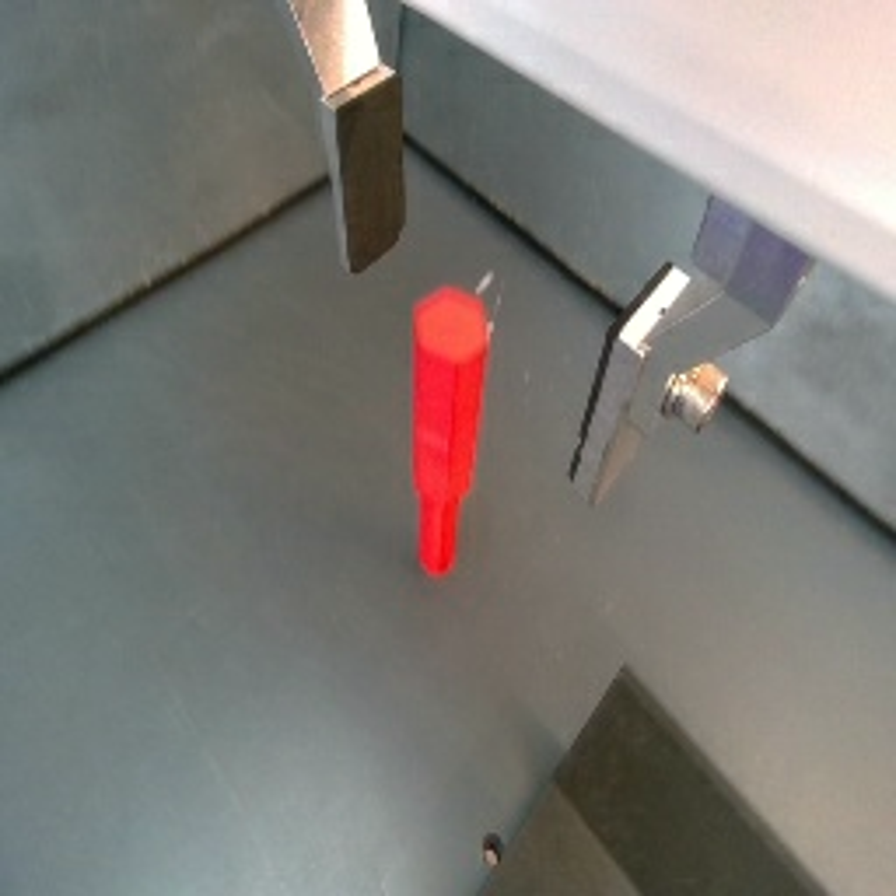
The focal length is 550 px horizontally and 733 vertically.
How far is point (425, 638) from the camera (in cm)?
21.8
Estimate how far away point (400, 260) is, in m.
0.326
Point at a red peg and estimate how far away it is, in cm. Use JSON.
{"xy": [449, 323], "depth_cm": 15.6}
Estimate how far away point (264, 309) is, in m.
0.300
